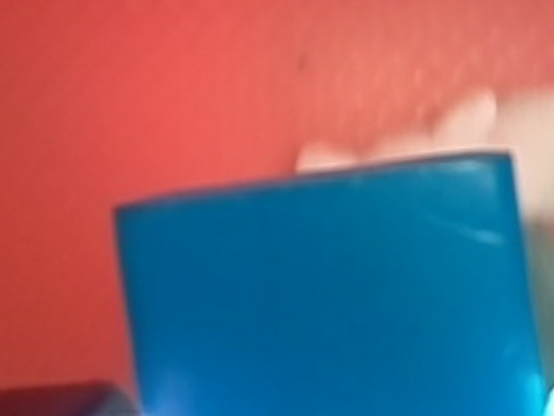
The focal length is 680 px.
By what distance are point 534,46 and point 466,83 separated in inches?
0.92

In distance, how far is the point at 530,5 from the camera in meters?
0.19

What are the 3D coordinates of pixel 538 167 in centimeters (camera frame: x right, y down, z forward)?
(6.7, -1.0, 16.9)

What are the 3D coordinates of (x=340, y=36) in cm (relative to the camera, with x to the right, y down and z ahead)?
(1.8, -5.1, 19.9)

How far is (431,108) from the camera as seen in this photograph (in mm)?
198

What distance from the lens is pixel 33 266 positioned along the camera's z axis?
21.5 cm

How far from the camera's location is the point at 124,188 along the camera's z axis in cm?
21.0

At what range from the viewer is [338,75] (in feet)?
0.66

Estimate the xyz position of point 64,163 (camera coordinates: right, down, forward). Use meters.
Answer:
(-0.064, -0.013, 0.211)

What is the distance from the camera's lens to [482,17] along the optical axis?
0.19 metres

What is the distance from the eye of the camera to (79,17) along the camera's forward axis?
0.679 ft

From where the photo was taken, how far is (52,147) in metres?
0.21

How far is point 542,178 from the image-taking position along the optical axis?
0.17m

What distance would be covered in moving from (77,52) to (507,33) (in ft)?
0.42
